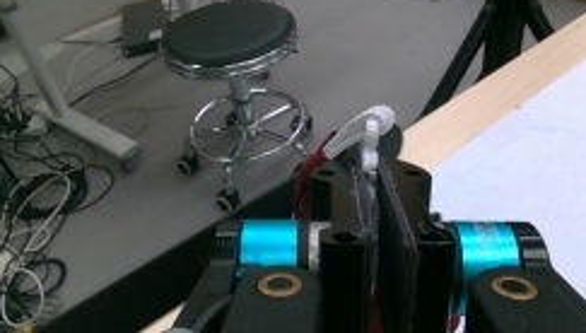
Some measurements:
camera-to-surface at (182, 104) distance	6.1 ft
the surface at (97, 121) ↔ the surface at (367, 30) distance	3.5 ft
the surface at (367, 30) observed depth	6.7 ft
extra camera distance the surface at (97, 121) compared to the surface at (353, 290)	5.8 ft
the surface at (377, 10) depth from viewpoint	7.1 ft
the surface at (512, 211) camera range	1.3 ft
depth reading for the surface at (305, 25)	7.1 ft
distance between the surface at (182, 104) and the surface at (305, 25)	2.1 ft
